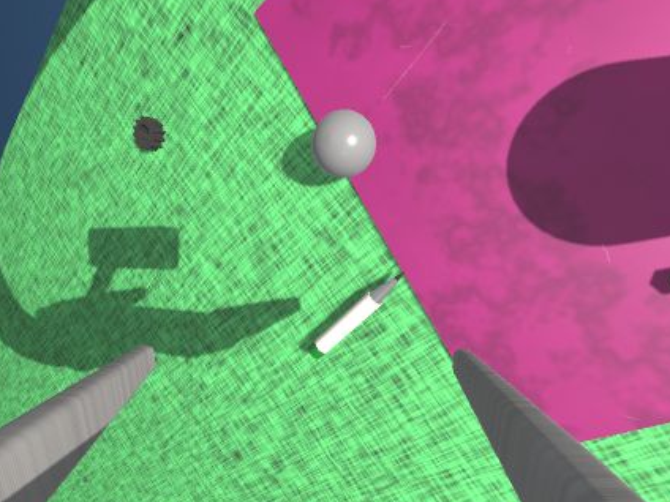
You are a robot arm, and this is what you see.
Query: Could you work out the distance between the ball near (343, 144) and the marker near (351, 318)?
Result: 11.4 centimeters
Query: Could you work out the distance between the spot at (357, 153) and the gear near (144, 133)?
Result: 21.4 centimeters
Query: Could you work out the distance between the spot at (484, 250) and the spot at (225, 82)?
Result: 22.7 centimeters
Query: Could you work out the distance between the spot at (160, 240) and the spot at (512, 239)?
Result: 29.1 centimeters
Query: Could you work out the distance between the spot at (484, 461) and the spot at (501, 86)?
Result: 23.4 centimeters
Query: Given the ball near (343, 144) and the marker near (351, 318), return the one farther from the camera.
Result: The marker is the more distant one.
